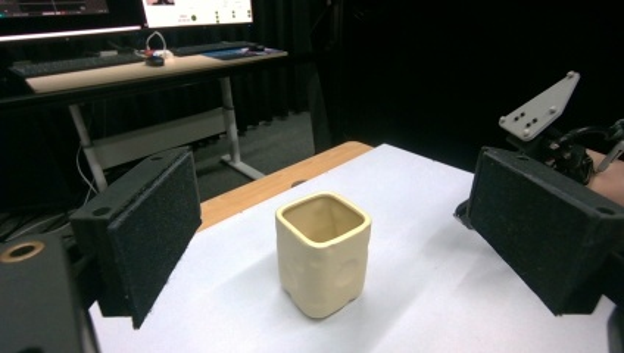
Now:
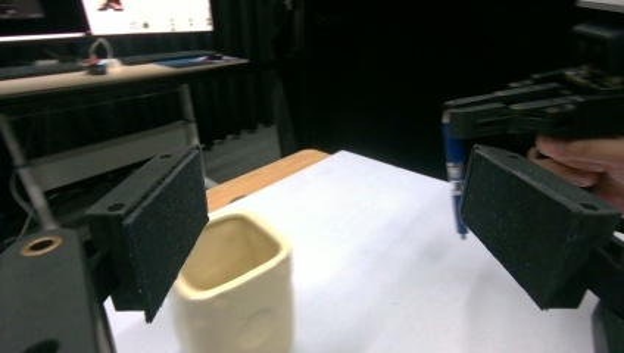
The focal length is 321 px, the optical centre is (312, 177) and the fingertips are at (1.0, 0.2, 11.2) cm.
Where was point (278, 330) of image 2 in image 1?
[358, 276]
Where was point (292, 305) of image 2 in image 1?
[367, 260]
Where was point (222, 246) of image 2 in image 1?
[312, 217]
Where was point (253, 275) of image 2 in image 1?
[350, 235]
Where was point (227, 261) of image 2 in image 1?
[315, 228]
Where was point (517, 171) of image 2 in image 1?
[528, 174]
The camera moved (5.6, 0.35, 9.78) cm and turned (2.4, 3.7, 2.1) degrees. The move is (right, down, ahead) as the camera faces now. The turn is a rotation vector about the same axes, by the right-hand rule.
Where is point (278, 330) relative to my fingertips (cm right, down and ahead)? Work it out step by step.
Match in image 1: (358, 276)
Lens distortion: small
With the camera's turn undone = (358, 276) rotated by (-2.4, -3.7, -2.1) degrees = (341, 289)
Disparity in x = 341 − 278 = 63 px
Pixels from centre = 341 − 312 = 29 px
Depth = (focal length × move right − pixels from centre × move ahead) / disparity = (321 × 5.6 − 29 × 9.78) / 63 = (1797.6 − 283.62) / 63 = 1513.98 / 63 = 24.0 cm
Right of the camera = (x − centre x) × depth / focal length = (278 − 312) × 24.0 / 321 = -2.5 cm
Down from the camera = (y − centre y) × depth / focal length = (330 − 177) × 24.0 / 321 = 11.4 cm
From the fingertips = (right, down, depth) − fingertips = (-2.5, 11.4, 24.0) − (1.0, 0.2, 11.2) = (-3.5, 11.2, 12.8) cm
Between the fingers? no
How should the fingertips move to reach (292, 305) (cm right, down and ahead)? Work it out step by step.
Match in image 1: (367, 260)
Lens distortion: small
With the camera's turn undone = (367, 260) rotated by (-2.4, -3.7, -2.1) degrees = (350, 272)
Disparity in x = 350 − 292 = 58 px
Pixels from centre = 350 − 312 = 38 px
Depth = (focal length × move right − pixels from centre × move ahead) / disparity = (321 × 5.6 − 38 × 9.78) / 58 = (1797.6 − 371.64) / 58 = 1425.96 / 58 = 24.6 cm
Right of the camera = (x − centre x) × depth / focal length = (292 − 312) × 24.6 / 321 = -1.5 cm
Down from the camera = (y − centre y) × depth / focal length = (305 − 177) × 24.6 / 321 = 9.8 cm
From the fingertips = (right, down, depth) − fingertips = (-1.5, 9.8, 24.6) − (1.0, 0.2, 11.2) = (-2.5, 9.6, 13.4) cm
Between the fingers? no
